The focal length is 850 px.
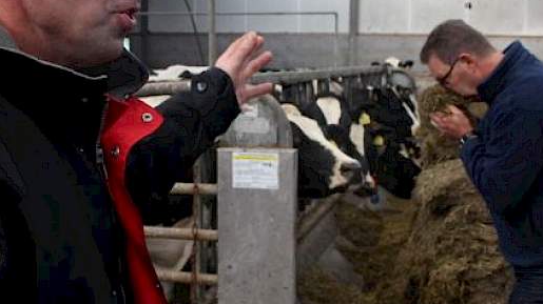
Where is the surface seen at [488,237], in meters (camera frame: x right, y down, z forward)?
(1.13, 0.45, 4.49)

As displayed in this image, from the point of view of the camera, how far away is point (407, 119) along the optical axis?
813cm

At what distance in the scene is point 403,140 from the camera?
7827 millimetres

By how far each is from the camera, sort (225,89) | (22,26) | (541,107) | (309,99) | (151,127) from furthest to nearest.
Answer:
1. (309,99)
2. (541,107)
3. (225,89)
4. (151,127)
5. (22,26)

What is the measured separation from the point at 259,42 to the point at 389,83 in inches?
376

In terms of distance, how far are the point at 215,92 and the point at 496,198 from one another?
1630mm

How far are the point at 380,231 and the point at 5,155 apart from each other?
685 cm

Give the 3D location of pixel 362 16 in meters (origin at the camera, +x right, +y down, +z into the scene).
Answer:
(1.70, -2.56, 16.05)

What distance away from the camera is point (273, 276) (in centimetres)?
394

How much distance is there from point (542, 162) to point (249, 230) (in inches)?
55.3

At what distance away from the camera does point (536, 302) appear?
3.18 m

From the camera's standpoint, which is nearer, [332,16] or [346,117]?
[346,117]

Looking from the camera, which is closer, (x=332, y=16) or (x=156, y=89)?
(x=156, y=89)

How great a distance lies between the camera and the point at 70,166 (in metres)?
1.15

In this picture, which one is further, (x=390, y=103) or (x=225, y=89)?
(x=390, y=103)

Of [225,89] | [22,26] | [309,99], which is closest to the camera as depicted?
[22,26]

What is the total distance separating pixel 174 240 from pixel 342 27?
40.0ft

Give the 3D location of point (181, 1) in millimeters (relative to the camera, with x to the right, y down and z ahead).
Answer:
(-1809, -3042, 17106)

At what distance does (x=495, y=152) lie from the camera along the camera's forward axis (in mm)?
3228

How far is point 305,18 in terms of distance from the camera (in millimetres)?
16280

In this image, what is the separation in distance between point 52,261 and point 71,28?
35cm

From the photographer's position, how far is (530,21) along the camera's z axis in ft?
50.3

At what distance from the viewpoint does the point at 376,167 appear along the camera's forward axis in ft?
24.5
